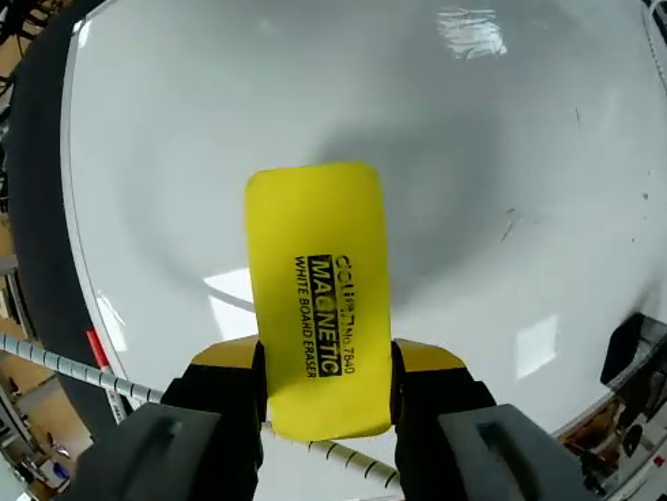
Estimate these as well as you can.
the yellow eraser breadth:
0.047 metres
